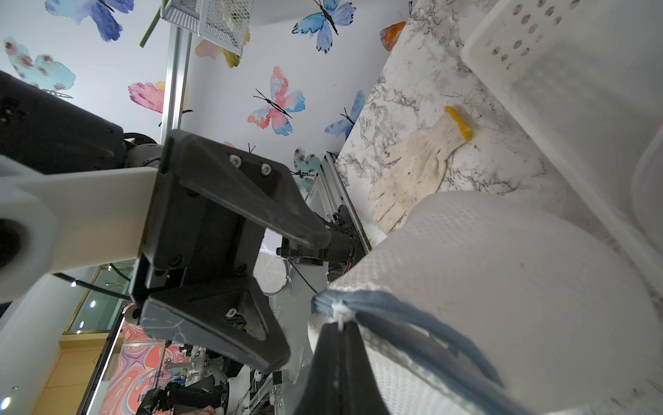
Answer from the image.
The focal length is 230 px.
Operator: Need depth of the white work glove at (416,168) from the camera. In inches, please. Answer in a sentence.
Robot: I'd estimate 14.4 inches.
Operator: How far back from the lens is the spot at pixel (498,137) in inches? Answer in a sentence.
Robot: That's 11.0 inches.
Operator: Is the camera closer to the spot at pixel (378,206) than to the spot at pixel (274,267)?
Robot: yes
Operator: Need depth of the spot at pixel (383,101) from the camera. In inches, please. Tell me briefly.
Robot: 19.4 inches from the camera.
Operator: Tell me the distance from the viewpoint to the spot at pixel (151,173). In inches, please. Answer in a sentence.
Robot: The camera is 4.9 inches from the spot at pixel (151,173).
